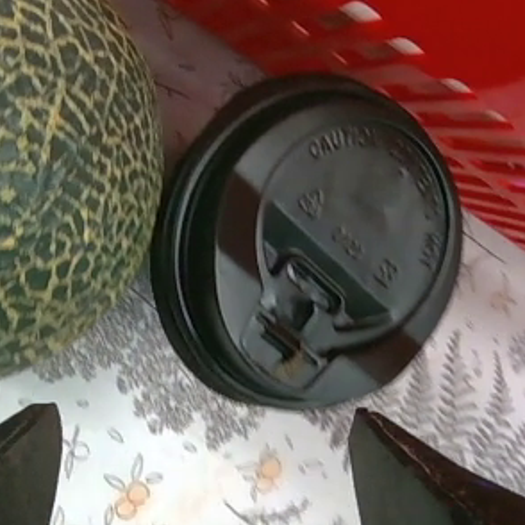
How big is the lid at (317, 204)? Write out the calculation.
Physical size ≈ 8.7 cm
Endpoints: (268, 406), (349, 78)
Size in the image = √((349 − 268)² + (406 − 78)²) = 338 px
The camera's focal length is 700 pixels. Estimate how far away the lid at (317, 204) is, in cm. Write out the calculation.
Depth = focal length × physical size ÷ size in the image = 700 × 8.7 ÷ 338 = 18.0 cm
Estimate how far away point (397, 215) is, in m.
0.186
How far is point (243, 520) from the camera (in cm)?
31.1
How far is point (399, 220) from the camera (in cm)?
18.6
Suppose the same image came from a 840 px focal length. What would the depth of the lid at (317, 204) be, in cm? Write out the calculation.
Depth = focal length × physical size ÷ size in the image = 840 × 8.7 ÷ 338 = 21.6 cm
